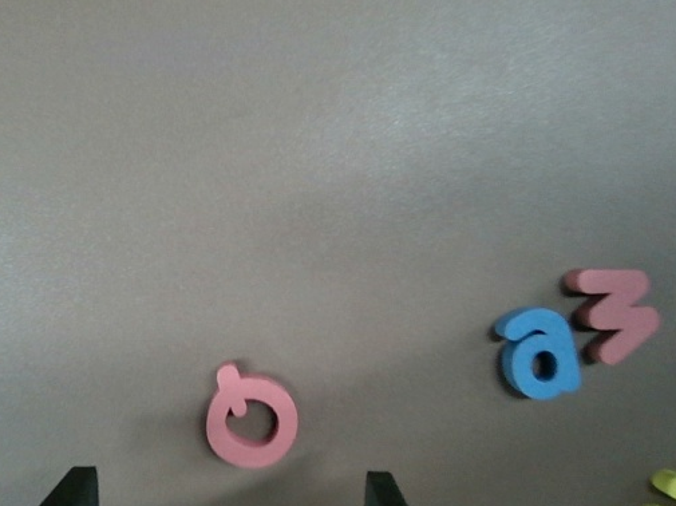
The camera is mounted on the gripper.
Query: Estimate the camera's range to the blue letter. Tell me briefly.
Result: 18.5 centimetres.
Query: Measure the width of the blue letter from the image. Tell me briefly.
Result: Around 2.5 centimetres across.
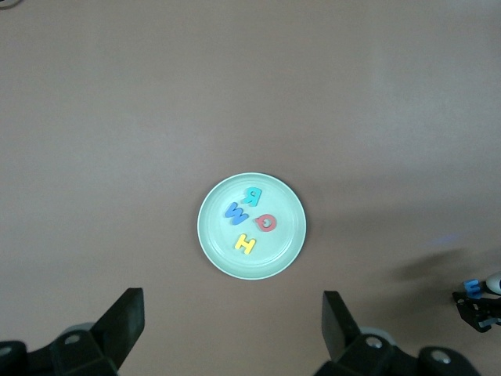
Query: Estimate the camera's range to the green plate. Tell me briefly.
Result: 57.6 centimetres.
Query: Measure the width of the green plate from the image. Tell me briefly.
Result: Around 20.0 centimetres across.
